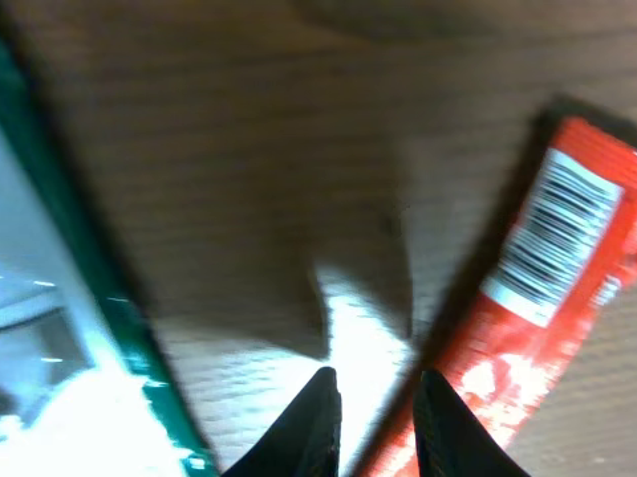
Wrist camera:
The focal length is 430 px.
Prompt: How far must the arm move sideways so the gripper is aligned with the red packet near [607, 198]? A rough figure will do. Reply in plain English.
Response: The left/right displacement of the red packet near [607, 198] relative to the tool tip is 48 mm right.

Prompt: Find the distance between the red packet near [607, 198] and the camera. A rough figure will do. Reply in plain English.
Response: The depth at the red packet near [607, 198] is 86 mm.

